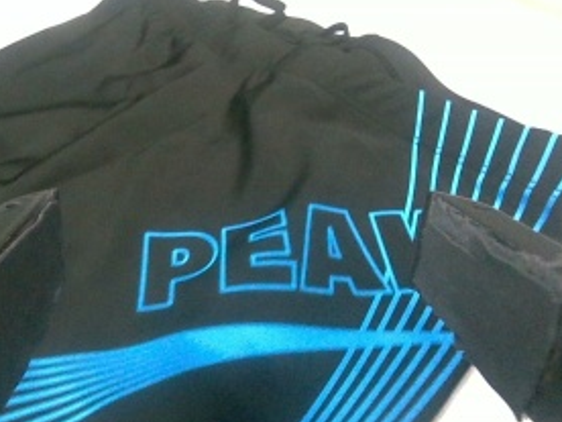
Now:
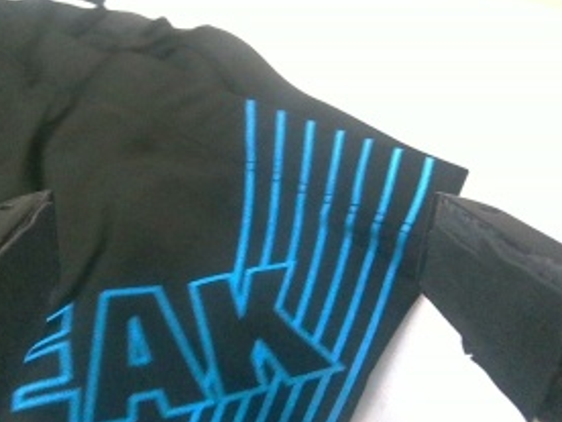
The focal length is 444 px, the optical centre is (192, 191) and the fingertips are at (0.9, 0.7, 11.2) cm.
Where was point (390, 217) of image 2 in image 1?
[542, 185]
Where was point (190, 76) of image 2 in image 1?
[369, 68]
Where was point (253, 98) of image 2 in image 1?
[423, 90]
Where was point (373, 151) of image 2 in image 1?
[531, 136]
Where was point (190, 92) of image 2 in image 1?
[364, 81]
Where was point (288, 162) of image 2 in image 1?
[450, 139]
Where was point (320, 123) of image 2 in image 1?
[481, 112]
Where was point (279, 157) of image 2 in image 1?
[443, 135]
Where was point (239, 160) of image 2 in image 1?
[407, 134]
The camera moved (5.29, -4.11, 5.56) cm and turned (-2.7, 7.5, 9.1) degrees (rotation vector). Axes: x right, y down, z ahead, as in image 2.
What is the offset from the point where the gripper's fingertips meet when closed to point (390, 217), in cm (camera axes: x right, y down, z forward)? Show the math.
In image 1: (542, 185)
Lens distortion: small
With the camera's turn undone = (542, 185) rotated by (2.7, -7.5, -9.1) degrees = (451, 119)
Disparity in y = 119 - 217 = -98 px
Pixels from centre = 119 - 191 = -72 px
Depth = (focal length × move down - pixels from centre × move ahead) / disparity = (444 × (-4.11) - (-72) × 5.56) / (-98) = (-1824.84 - (-400.32)) / (-98) = -1424.52 / (-98) = 14.5 cm
Right of the camera = (x - centre x) × depth / focal length = (390 - 192) × 14.5 / 444 = 6.5 cm
Down from the camera = (y - centre y) × depth / focal length = (217 - 191) × 14.5 / 444 = 0.8 cm
Offset = (right, down, depth) - fingertips = (6.5, 0.8, 14.5) - (0.9, 0.7, 11.2) = (5.6, 0.1, 3.3) cm
Would closing now pinch that exact spot? no
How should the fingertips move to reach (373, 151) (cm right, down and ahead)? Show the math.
In image 1: (531, 136)
Lens distortion: small
With the camera's turn undone = (531, 136) rotated by (2.7, -7.5, -9.1) degrees = (437, 75)
Disparity in y = 75 - 151 = -76 px
Pixels from centre = 75 - 191 = -116 px
Depth = (focal length × move down - pixels from centre × move ahead) / disparity = (444 × (-4.11) - (-116) × 5.56) / (-76) = (-1824.84 - (-644.96)) / (-76) = -1179.88 / (-76) = 15.5 cm
Right of the camera = (x - centre x) × depth / focal length = (373 - 192) × 15.5 / 444 = 6.3 cm
Down from the camera = (y - centre y) × depth / focal length = (151 - 191) × 15.5 / 444 = -1.4 cm
Offset = (right, down, depth) - fingertips = (6.3, -1.4, 15.5) - (0.9, 0.7, 11.2) = (5.4, -2.1, 4.3) cm
Would closing now pinch that exact spot? no
